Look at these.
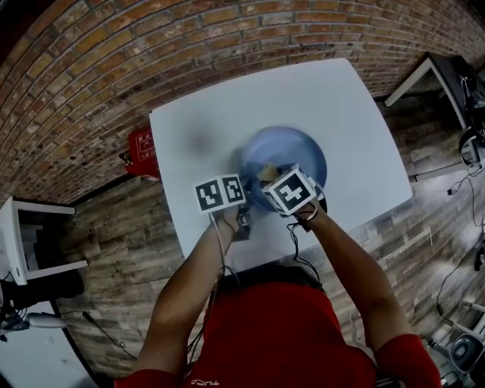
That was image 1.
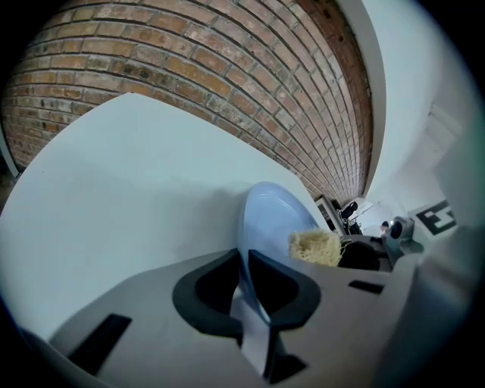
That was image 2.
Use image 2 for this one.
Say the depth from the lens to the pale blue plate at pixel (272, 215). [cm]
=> 18.9 centimetres.
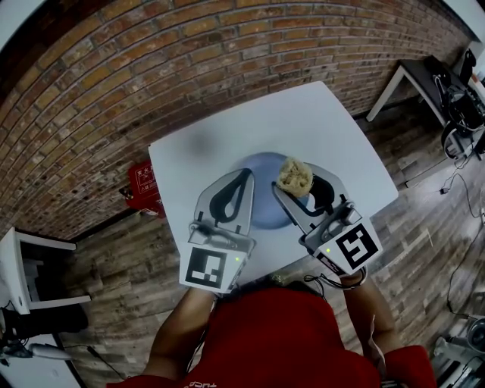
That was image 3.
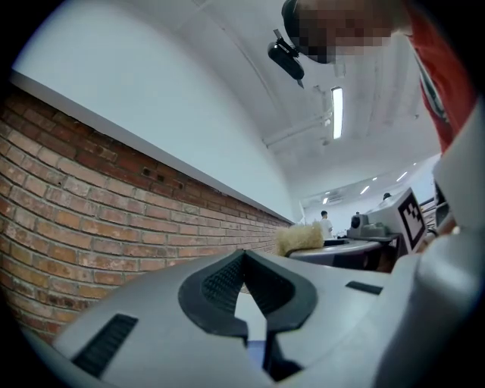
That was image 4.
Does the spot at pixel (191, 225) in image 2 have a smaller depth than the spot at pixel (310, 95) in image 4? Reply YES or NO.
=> YES.
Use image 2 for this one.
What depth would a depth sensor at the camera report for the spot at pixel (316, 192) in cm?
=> 116.0 centimetres.
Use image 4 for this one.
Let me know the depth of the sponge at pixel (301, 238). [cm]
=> 11.4 centimetres.
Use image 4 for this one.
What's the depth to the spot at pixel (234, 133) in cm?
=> 112.3 centimetres.
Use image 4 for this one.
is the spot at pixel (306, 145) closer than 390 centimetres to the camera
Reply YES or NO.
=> YES.
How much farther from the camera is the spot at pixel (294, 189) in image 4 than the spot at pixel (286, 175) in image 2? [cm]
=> 295.9 centimetres.
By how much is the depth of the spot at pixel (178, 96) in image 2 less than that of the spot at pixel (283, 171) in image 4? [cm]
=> 326.7 centimetres.
